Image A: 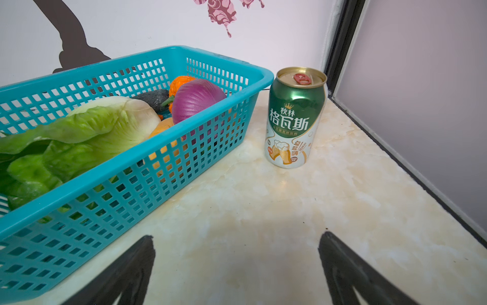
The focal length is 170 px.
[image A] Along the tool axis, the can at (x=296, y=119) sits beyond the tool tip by 0.116m.
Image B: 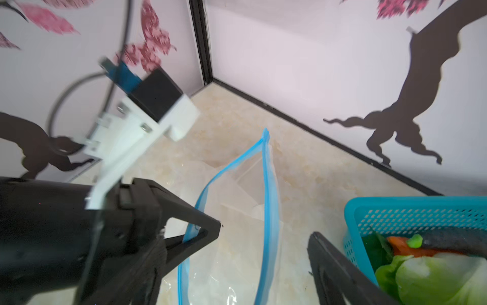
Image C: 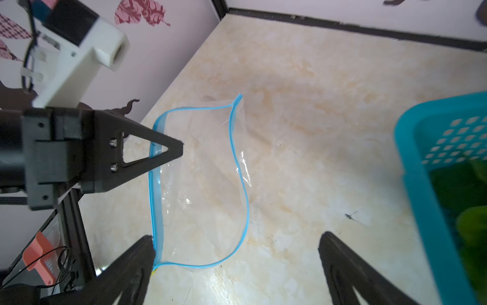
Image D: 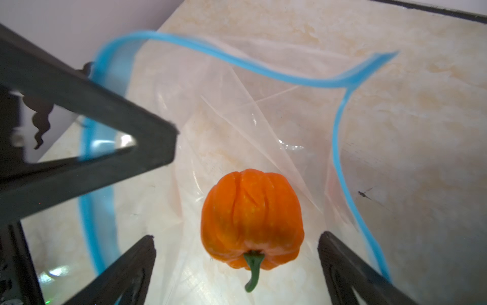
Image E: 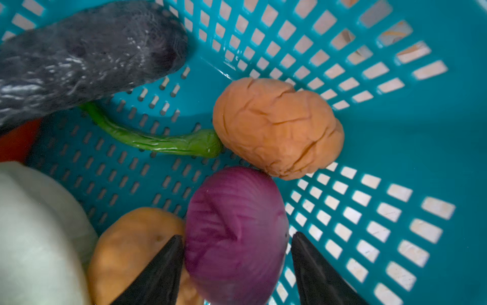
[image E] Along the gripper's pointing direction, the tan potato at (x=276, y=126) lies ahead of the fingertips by 0.020m.
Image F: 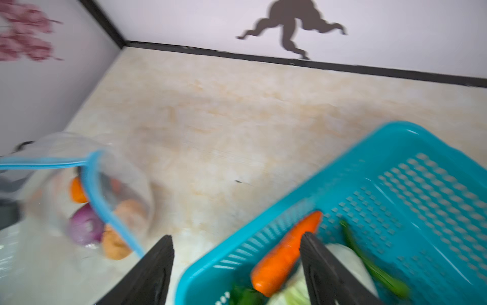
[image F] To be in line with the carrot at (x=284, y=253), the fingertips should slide 0.073m right.
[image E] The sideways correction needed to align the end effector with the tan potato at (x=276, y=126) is 0.022m right.
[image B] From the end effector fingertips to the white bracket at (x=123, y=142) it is 0.094m.
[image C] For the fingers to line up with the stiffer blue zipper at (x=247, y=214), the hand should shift 0.022m right.
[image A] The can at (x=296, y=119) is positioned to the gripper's right.
